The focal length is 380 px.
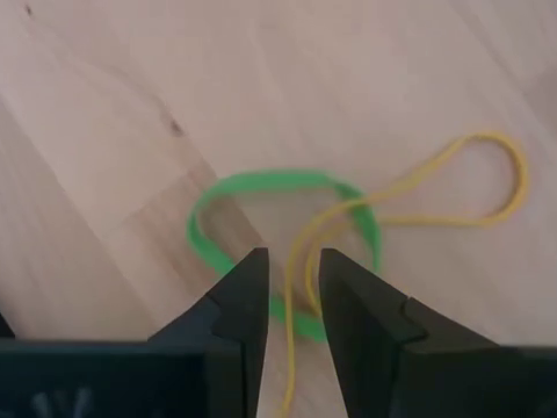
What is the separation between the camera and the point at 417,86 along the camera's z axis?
12.2 centimetres

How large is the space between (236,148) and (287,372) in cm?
7.6

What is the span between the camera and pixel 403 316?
0.221ft

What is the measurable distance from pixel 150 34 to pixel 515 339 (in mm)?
154

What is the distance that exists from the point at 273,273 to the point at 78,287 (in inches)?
2.70

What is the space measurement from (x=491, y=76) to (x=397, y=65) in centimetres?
2.9

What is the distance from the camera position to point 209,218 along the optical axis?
0.409 ft

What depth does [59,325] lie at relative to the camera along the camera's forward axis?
128mm

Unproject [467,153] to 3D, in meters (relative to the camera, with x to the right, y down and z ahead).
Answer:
(0.059, -0.017, 0.121)

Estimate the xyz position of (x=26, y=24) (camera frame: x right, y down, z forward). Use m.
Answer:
(-0.089, -0.065, 0.127)

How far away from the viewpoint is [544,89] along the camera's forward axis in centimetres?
12.0

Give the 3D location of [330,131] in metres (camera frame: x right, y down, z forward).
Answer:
(0.016, -0.025, 0.123)

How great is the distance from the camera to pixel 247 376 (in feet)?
0.206

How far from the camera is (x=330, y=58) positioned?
0.402ft

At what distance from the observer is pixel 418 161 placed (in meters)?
0.122

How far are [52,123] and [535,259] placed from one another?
165mm

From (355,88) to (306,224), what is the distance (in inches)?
1.83

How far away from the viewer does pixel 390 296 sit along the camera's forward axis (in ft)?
0.247
